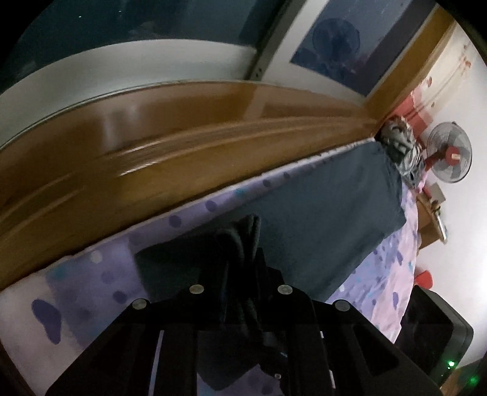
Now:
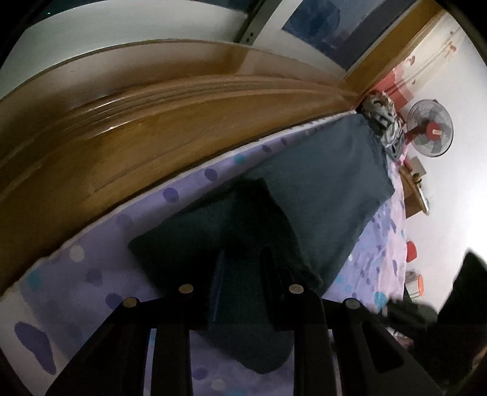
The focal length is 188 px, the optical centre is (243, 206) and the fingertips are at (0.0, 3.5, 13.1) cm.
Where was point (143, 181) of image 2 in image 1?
[153, 208]
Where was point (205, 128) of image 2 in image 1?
[208, 168]
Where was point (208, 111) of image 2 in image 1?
[210, 154]
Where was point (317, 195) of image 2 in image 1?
[313, 229]
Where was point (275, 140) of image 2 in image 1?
[277, 174]
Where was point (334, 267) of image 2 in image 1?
[320, 296]
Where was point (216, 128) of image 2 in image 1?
[219, 166]
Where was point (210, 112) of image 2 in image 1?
[212, 155]
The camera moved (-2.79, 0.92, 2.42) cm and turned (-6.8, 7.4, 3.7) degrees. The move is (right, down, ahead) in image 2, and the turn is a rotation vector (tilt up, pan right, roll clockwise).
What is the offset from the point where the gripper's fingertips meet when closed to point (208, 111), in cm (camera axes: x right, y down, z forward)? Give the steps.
Match in image 1: (210, 154)
Lens distortion: large, but it mostly cancels out here
Without the rotation = (210, 154) rotated by (6.8, -7.4, -3.7) degrees = (178, 130)
Parallax in x = 178 − 208 = -30 px
Pixels from centre = 178 − 243 = -65 px
Depth = (focal length × move right − pixels from centre × move ahead) / parallax = (188 × (-2.79) − (-65) × 2.42) / (-30) = (-524.52 − (-157.3)) / (-30) = -367.22 / (-30) = 12.2 cm
Right of the camera ≈ -2.6 cm
Down from the camera ≈ -6.8 cm
Offset = (right, down, depth) − fingertips = (-2.6, -6.8, 12.2) − (0.0, 3.5, 13.1) = (-2.6, -10.3, -0.9) cm
Is that point where the fingertips would close? no
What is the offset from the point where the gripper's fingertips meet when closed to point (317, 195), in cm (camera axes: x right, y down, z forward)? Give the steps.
Match in image 1: (313, 229)
Lens distortion: small
Without the rotation = (313, 229) rotated by (6.8, -7.4, -3.7) degrees = (287, 203)
Parallax in x = 287 − 317 = -30 px
Pixels from centre = 287 − 243 = 44 px
Depth = (focal length × move right − pixels from centre × move ahead) / parallax = (188 × (-2.79) − 44 × 2.42) / (-30) = (-524.52 − 106.48) / (-30) = -631 / (-30) = 21.0 cm
Right of the camera ≈ 8.7 cm
Down from the camera ≈ -1.2 cm
Offset = (right, down, depth) − fingertips = (8.7, -1.2, 21.0) − (0.0, 3.5, 13.1) = (8.7, -4.7, 7.9) cm
Is that point where the fingertips would close? no
